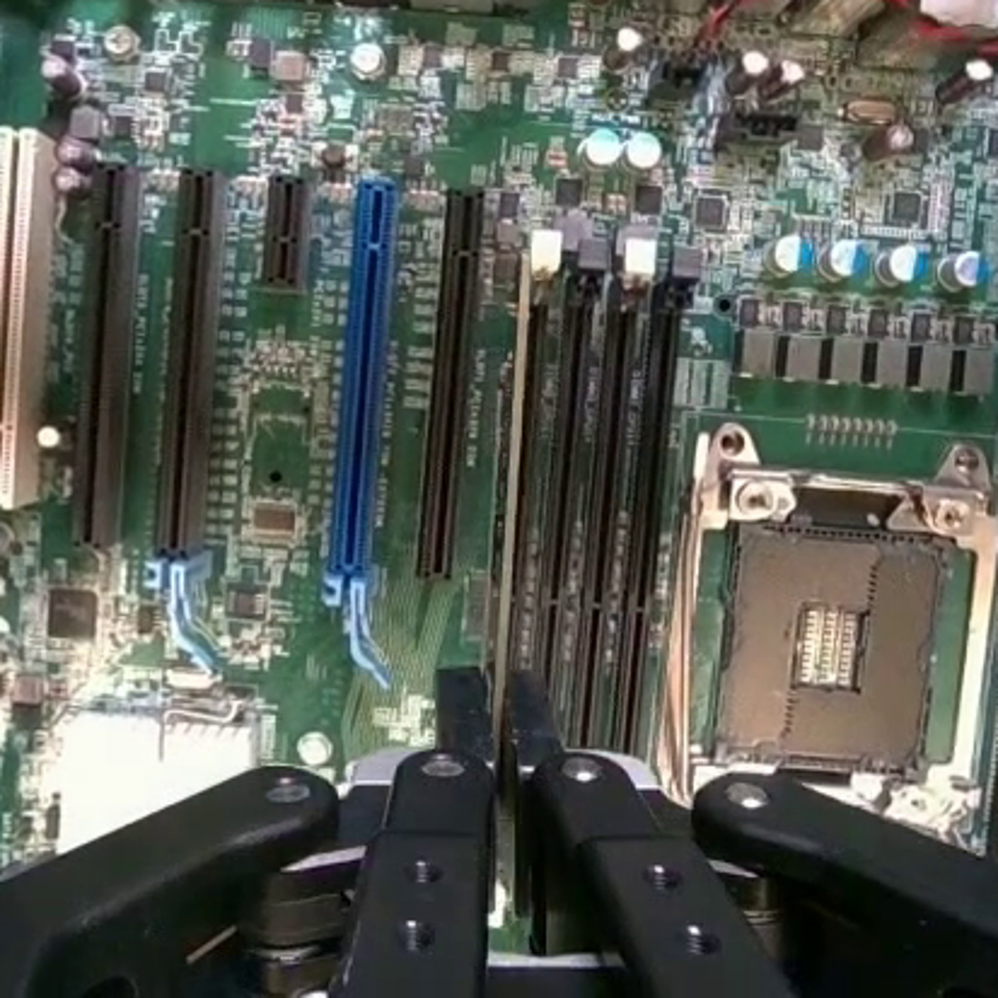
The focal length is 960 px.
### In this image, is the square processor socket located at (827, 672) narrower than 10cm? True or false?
true

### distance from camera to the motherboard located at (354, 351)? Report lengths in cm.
Looks like 21.4cm.

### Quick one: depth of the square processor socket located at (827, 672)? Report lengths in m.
Maybe 0.226m.

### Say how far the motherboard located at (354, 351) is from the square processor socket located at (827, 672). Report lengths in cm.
Roughly 13.6cm in a straight line.

